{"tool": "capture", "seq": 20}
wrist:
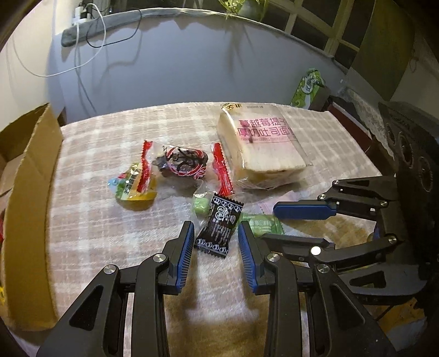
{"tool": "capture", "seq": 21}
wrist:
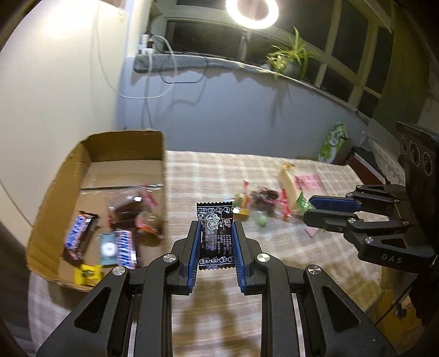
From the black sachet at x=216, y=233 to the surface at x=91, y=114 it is 46 cm.
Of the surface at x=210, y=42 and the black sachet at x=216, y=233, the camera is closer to the black sachet at x=216, y=233.
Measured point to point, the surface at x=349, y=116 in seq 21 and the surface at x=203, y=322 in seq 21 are 124 cm apart.
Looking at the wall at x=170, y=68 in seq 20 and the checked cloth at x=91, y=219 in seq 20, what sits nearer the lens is the checked cloth.
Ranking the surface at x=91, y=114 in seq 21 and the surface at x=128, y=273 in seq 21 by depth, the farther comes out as the surface at x=91, y=114 in seq 21.
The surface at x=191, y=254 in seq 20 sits 13 cm from the camera.
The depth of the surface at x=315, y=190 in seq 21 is 28 cm.
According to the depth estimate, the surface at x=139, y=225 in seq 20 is 13 cm from the camera.
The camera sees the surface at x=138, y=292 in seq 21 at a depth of 6 cm.
